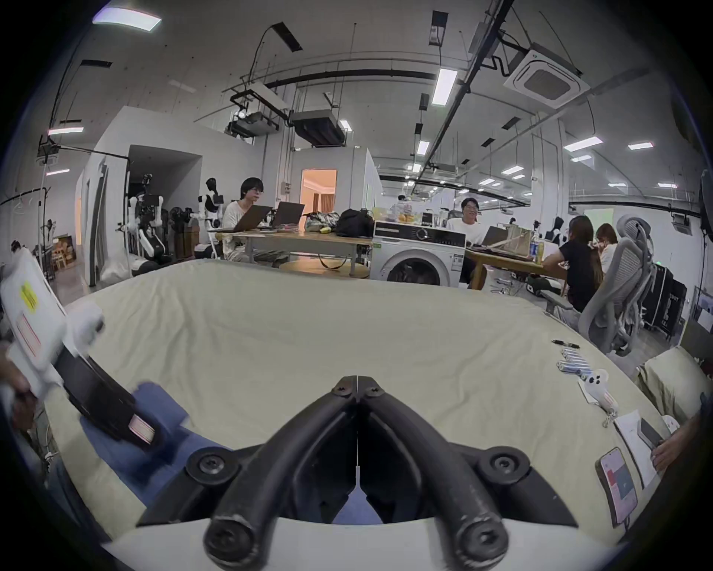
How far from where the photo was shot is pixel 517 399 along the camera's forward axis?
0.896 ft

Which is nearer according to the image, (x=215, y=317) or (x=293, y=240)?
(x=215, y=317)

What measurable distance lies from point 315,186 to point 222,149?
3120 millimetres

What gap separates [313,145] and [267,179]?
1.723 metres

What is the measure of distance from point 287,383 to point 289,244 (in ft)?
3.421

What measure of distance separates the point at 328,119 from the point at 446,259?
4915mm

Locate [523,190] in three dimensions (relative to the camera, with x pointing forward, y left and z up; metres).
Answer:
(5.833, -6.352, 3.599)

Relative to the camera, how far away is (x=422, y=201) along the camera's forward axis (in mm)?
7264

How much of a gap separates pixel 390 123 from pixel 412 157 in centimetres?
158.0

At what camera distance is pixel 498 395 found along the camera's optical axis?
291 mm

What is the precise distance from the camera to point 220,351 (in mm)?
354

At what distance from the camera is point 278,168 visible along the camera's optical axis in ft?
17.042

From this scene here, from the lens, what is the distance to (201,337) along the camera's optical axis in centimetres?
38.1

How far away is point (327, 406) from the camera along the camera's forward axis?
79 mm

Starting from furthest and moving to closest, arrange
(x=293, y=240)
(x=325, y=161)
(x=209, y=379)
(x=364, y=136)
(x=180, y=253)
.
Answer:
1. (x=364, y=136)
2. (x=325, y=161)
3. (x=180, y=253)
4. (x=293, y=240)
5. (x=209, y=379)

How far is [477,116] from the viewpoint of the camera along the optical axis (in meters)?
4.796

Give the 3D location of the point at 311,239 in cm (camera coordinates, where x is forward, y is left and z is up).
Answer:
(110.6, 24.0, 25.1)

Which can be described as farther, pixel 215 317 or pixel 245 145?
pixel 245 145

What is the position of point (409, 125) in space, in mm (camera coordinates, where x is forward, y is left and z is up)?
(6242, -1995, 5966)

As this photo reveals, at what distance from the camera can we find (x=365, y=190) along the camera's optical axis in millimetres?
6097

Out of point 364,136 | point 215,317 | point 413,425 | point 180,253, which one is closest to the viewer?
point 413,425

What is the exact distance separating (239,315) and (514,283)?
4855mm

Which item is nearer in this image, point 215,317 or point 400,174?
point 215,317
